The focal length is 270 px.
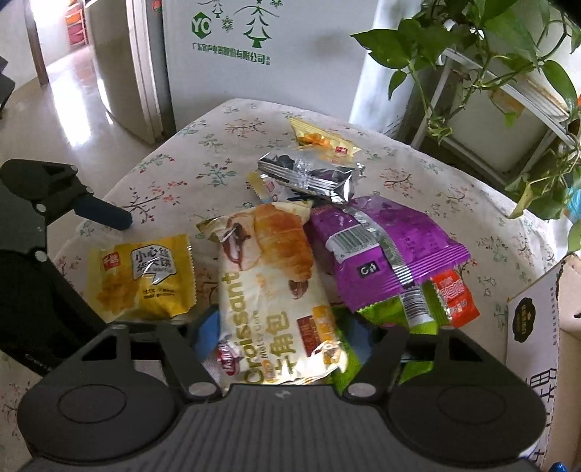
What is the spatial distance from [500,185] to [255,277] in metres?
0.586

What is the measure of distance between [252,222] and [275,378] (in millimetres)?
89

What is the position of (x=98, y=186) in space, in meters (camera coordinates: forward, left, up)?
(0.626, 0.524, 0.174)

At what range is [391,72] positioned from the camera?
1.074 ft

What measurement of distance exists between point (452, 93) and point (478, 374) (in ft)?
1.982

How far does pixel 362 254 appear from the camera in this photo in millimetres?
138

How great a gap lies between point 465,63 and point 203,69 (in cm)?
47.5

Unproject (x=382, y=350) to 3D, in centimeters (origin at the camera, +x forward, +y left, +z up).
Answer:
(7.3, -3.0, -3.1)

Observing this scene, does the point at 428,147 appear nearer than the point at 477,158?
No

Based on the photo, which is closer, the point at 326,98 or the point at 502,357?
the point at 502,357

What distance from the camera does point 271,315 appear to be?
0.132 m

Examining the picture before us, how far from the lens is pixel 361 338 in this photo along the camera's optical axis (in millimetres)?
100

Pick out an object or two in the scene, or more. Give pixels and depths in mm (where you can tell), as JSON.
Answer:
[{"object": "croissant bag", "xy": [275, 290], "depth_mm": 138}, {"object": "cardboard box", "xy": [534, 320]}]

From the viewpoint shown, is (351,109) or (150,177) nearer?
(150,177)

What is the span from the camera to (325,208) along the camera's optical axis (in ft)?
0.580

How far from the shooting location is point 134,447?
1.33 inches

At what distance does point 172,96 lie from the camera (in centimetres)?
59.5

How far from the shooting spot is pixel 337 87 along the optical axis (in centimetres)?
31.1
